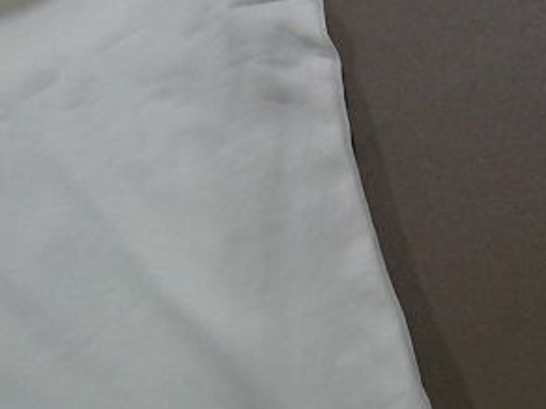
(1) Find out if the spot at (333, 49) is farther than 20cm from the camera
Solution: yes
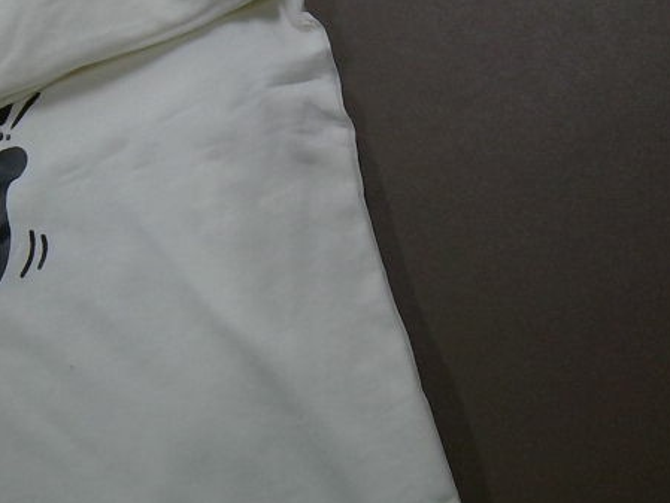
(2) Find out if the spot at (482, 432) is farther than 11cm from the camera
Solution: yes
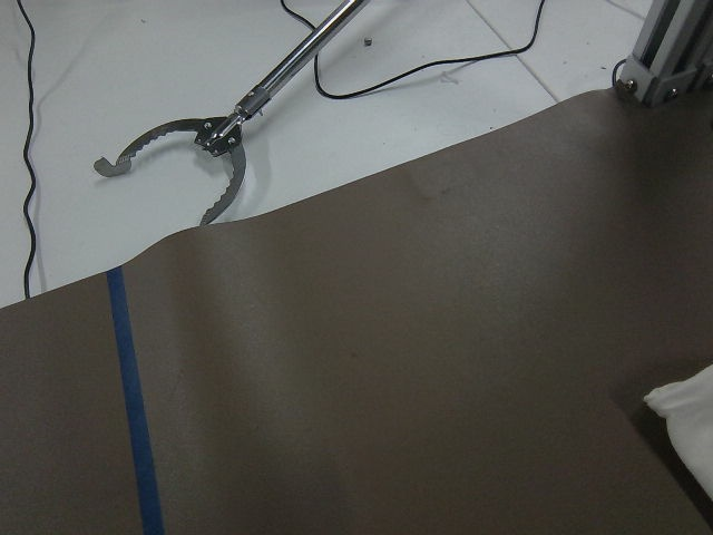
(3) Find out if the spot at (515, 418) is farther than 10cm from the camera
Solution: yes
